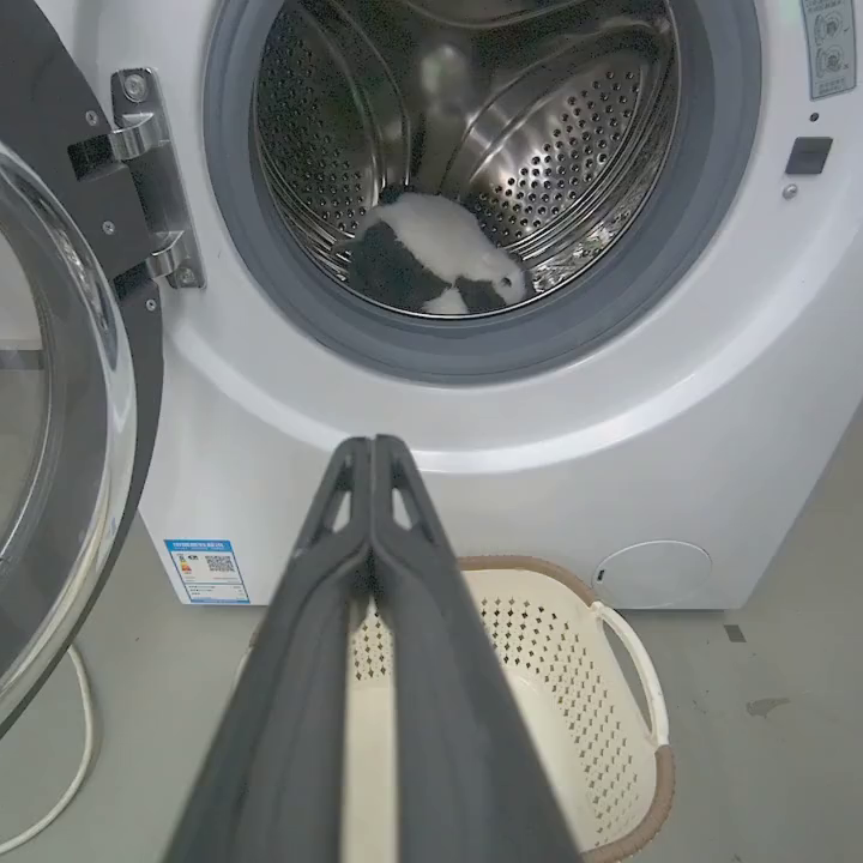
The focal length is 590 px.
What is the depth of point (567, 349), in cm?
44.1
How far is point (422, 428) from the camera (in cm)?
49.2
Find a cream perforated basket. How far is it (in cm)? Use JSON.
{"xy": [604, 750], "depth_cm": 46.6}
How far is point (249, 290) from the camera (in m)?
0.427
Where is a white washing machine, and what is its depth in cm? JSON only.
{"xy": [711, 151], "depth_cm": 34.7}
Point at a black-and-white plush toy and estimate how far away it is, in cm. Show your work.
Position in the image: (428, 267)
Edge pixels: (352, 241), (523, 270)
Size in the image = √((523 - 352)² + (270 - 241)²) = 173 px
Real size ≈ 18.4 cm
Depth = focal length · real size / size in the image = 590 · 18.4 / 173 = 62.8 cm
